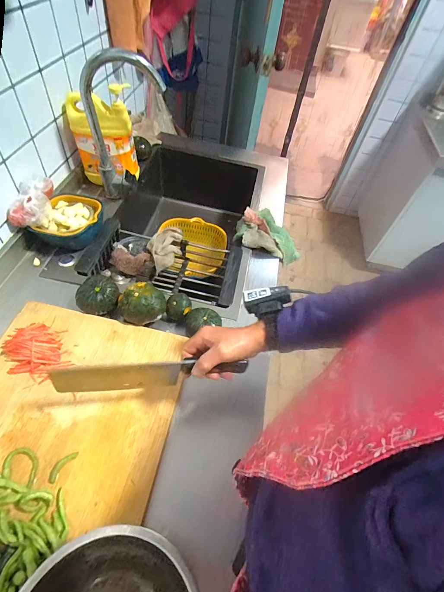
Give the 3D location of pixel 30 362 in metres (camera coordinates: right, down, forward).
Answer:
(-0.331, 0.115, 0.531)

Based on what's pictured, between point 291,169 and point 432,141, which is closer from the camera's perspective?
point 432,141

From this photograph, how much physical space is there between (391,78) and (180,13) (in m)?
1.296

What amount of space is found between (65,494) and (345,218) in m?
2.484

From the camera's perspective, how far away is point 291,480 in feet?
0.673

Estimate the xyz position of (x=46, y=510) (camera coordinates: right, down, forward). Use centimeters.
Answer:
(-23.8, 29.0, 41.7)

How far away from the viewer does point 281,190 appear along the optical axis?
3.865ft

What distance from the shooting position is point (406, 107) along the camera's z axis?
6.296 ft

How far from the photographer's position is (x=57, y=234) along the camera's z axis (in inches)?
27.31

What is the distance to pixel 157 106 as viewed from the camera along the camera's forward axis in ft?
4.226

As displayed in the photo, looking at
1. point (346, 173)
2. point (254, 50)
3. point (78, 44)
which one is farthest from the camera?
point (346, 173)

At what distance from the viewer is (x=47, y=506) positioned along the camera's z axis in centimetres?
42.1

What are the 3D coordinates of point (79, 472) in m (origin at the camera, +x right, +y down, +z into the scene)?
(-0.210, 0.259, 0.452)

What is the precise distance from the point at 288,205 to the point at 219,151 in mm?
1471

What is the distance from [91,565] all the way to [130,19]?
1.247 meters

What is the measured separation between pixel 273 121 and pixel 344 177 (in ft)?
2.398

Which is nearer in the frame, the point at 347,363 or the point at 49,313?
the point at 347,363

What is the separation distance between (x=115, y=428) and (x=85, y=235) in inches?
17.46

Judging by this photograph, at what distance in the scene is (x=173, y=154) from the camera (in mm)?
1118

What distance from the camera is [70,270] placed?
0.700 meters

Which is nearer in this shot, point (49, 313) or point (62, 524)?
point (62, 524)

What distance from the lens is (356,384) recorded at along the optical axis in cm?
23.8

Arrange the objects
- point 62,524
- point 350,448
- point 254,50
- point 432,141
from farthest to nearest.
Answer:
point 432,141 > point 254,50 > point 62,524 > point 350,448
